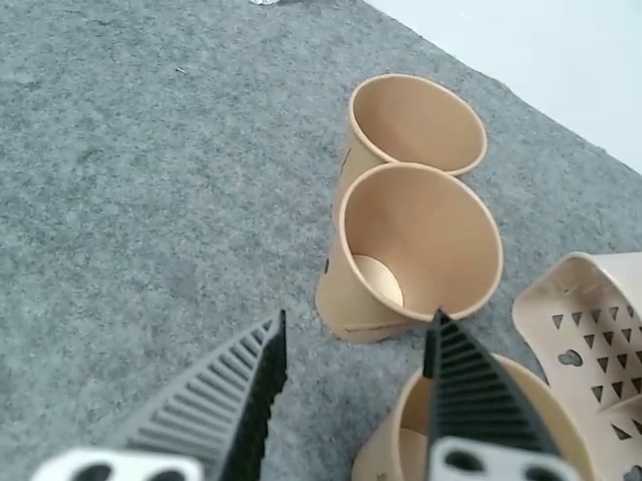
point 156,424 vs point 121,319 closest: Point 156,424.
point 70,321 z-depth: 7.8 inches.
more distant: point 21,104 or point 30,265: Point 21,104.
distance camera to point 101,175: 9.2 inches.
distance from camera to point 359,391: 8.8 inches.
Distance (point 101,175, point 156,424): 7.2 inches.
